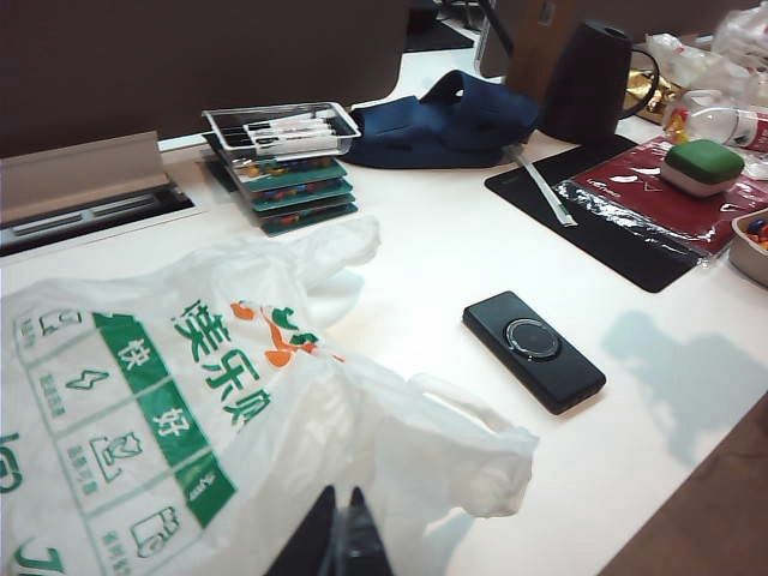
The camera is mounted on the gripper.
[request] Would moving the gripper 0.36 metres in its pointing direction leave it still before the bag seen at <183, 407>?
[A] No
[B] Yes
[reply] [A] No
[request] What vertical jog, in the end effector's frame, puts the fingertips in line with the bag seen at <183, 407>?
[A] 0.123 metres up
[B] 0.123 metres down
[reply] [B] 0.123 metres down
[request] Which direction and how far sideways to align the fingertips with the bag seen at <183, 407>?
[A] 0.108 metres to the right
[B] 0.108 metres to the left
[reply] [B] 0.108 metres to the left
